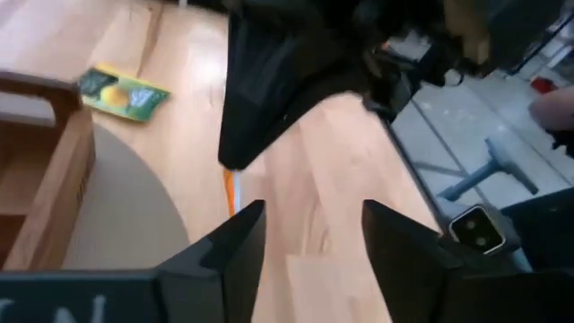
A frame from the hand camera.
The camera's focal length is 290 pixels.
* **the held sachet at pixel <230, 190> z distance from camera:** 0.248 metres
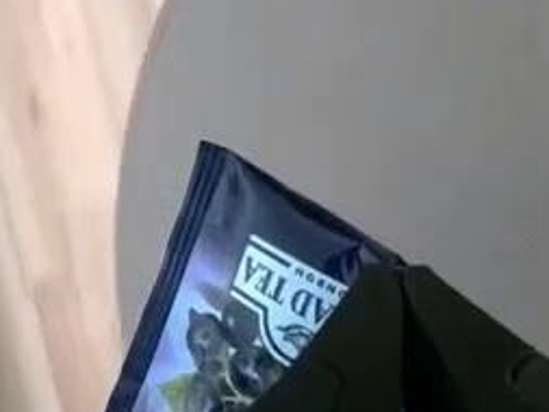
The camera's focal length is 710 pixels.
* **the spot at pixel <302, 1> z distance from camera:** 0.205 metres
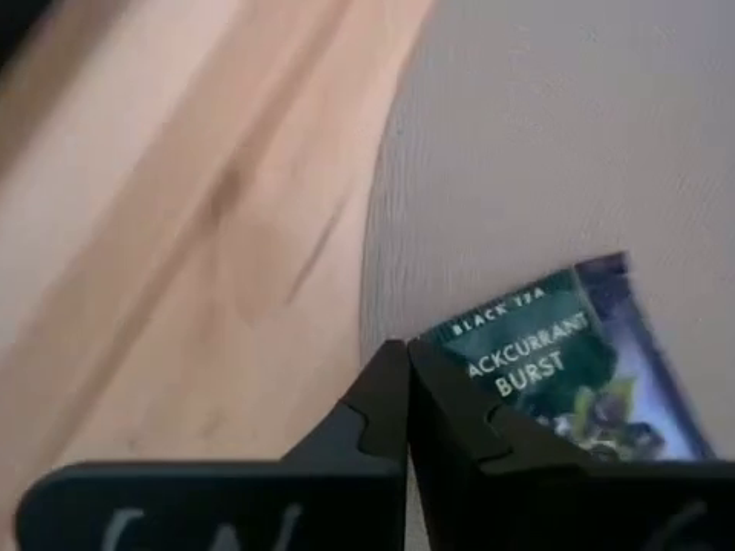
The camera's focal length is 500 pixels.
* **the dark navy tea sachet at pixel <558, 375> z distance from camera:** 0.111 metres
